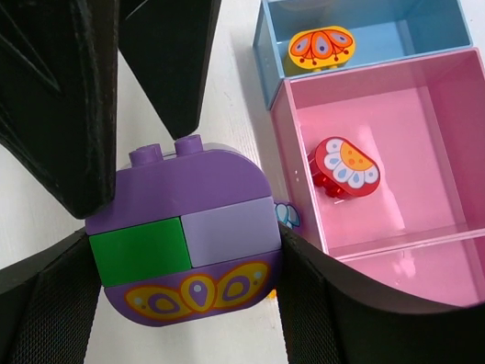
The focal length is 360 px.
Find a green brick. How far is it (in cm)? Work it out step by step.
Pixel: (148, 250)
Edges: (96, 262), (185, 242)
Apparent span = √((185 - 96)² + (262 - 242)²) = 91 px
Actual span ≈ 3.1 cm
Depth = focal length × actual span / apparent span = 360 × 3.1 / 91 = 12.3 cm
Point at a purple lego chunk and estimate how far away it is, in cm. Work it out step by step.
Pixel: (273, 259)
Edges: (118, 310), (279, 275)
Apparent span = √((279 - 118)² + (310 - 275)²) = 165 px
Actual span ≈ 5.7 cm
Depth = focal length × actual span / apparent span = 360 × 5.7 / 165 = 12.4 cm
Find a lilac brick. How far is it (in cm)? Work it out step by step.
Pixel: (238, 230)
Edges: (186, 242), (276, 222)
Apparent span = √((276 - 186)² + (242 - 222)²) = 92 px
Actual span ≈ 3.1 cm
Depth = focal length × actual span / apparent span = 360 × 3.1 / 92 = 12.1 cm
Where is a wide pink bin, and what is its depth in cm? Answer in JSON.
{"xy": [420, 115], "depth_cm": 36.0}
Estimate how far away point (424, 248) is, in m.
0.342
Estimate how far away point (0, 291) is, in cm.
7.6
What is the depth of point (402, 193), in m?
0.350
